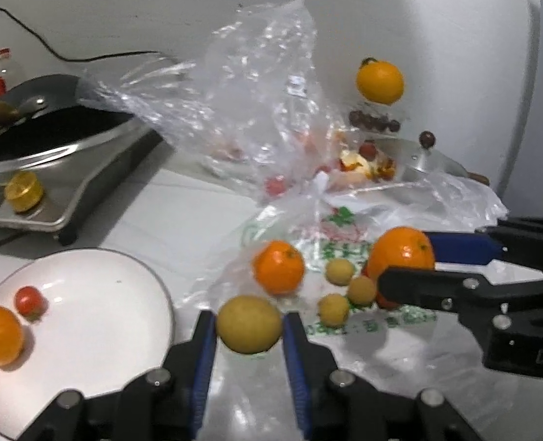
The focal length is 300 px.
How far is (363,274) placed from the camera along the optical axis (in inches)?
10.54

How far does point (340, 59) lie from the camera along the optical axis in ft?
1.955

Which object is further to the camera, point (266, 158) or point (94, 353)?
point (266, 158)

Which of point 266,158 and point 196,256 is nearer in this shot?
point 196,256

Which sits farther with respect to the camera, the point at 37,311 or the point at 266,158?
the point at 266,158

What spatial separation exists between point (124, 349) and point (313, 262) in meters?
0.189

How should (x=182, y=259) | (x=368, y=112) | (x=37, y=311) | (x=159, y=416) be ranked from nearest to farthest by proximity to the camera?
(x=159, y=416), (x=37, y=311), (x=182, y=259), (x=368, y=112)

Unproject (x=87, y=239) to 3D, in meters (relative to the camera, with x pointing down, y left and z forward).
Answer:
(0.018, 0.206, 0.291)

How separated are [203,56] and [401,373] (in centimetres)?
36.6

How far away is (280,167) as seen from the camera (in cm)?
38.2

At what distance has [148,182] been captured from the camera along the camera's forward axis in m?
0.418

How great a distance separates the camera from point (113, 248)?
0.933 ft

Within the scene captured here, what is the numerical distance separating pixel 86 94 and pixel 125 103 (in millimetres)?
77

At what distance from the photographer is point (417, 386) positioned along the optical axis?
0.181 meters

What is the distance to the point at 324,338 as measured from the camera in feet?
0.714

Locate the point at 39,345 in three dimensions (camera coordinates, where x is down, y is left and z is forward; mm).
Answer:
(92, 176, 163)

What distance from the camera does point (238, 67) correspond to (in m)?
0.325

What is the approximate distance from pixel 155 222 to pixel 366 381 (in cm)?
30.9

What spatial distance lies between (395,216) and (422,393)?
265 millimetres

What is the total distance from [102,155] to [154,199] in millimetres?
102

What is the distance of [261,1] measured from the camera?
51.9cm

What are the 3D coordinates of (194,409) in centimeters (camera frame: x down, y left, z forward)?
(5.0, 2.0, 6.7)

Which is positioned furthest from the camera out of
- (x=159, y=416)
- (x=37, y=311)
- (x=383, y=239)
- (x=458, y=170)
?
(x=458, y=170)
